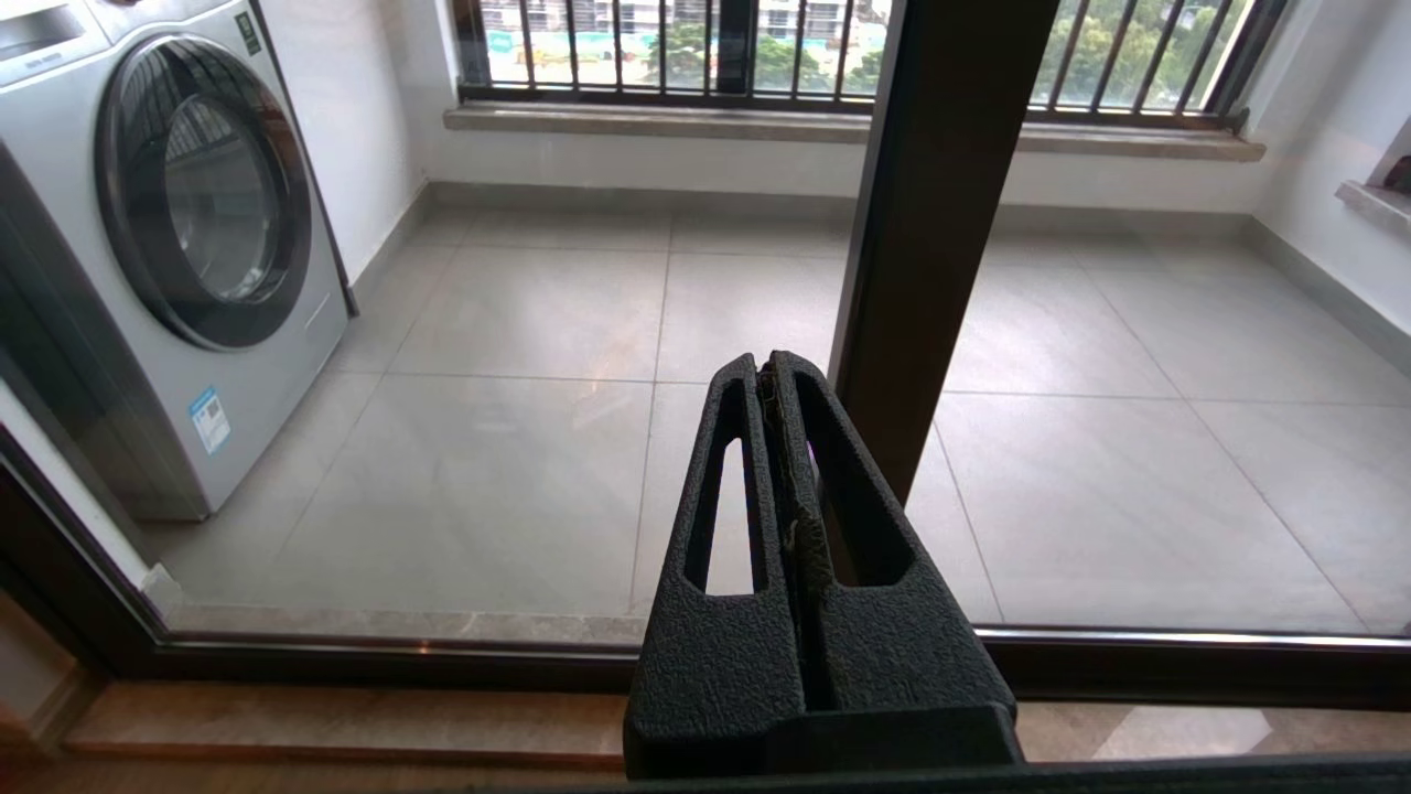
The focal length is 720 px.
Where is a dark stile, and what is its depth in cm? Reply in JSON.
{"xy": [1119, 40], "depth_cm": 198.8}
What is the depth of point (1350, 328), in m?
1.831
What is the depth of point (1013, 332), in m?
1.769
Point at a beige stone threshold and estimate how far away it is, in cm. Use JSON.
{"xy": [507, 117], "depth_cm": 205.4}
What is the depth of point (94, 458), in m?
1.134
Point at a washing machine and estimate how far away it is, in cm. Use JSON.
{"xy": [189, 290], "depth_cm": 109.2}
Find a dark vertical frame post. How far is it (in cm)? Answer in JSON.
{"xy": [948, 119], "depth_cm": 50.1}
